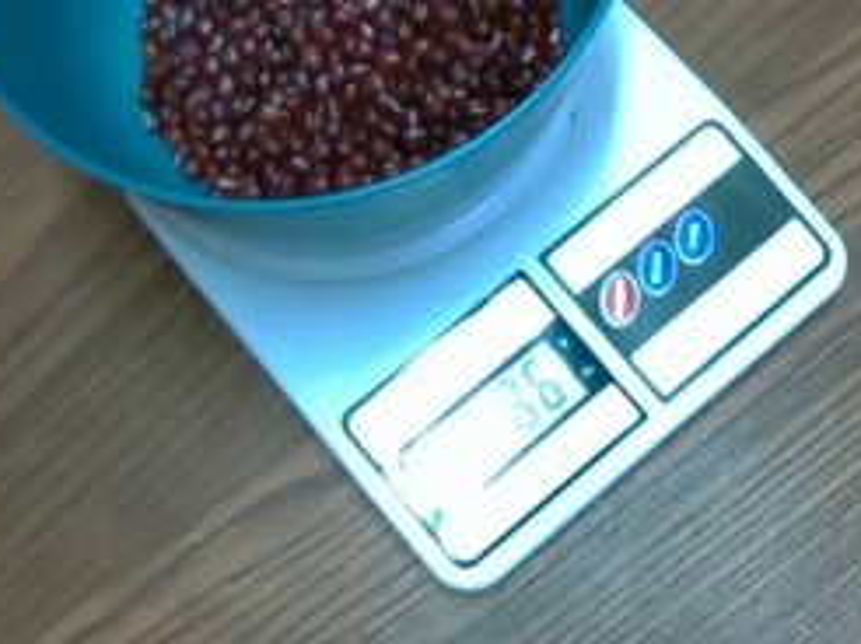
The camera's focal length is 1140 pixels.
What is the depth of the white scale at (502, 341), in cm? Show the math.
True size ~ 15.2 cm
Opposite edges: (299, 405), (696, 78)
Size in the image = sqrt((696 - 299)**2 + (405 - 78)**2) = 514 px
Depth = focal length * true size / size in the image = 1140 * 15.2 / 514 = 33.7 cm
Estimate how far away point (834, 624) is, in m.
0.326
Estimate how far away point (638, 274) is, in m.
0.331
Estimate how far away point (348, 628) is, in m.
0.328
